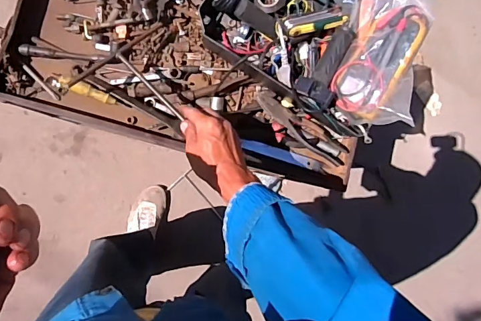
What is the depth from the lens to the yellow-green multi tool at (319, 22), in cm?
68.8
